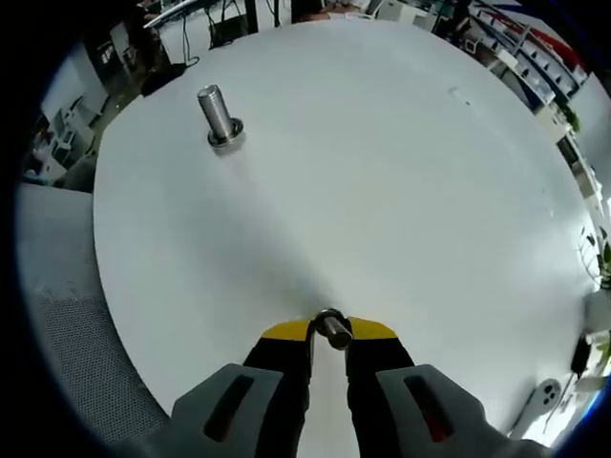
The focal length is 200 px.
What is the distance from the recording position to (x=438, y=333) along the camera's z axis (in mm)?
127

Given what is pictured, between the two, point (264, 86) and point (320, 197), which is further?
point (264, 86)

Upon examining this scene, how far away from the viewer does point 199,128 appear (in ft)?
0.59

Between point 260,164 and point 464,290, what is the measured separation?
0.21 m

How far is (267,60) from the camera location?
9.20 inches

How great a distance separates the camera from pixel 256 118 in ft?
0.60

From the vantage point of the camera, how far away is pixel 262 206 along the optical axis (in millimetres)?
152

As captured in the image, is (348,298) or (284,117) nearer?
(348,298)

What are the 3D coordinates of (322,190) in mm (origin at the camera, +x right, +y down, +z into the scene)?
(2, -31, 159)

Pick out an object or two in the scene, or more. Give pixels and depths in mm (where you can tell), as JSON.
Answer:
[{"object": "metal washer", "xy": [326, 316]}, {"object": "white table", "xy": [382, 190], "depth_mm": 162}, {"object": "short metal stud", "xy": [219, 116], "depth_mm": 131}]

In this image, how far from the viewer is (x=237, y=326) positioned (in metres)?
0.12

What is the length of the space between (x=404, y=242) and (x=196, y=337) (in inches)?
7.07

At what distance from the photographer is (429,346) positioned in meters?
0.12

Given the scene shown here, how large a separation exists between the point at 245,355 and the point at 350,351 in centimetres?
8.9

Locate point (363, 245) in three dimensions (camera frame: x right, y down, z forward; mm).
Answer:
(32, 12, 147)

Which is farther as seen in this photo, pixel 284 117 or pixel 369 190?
pixel 284 117

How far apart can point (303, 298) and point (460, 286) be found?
133mm

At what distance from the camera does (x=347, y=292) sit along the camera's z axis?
136 millimetres
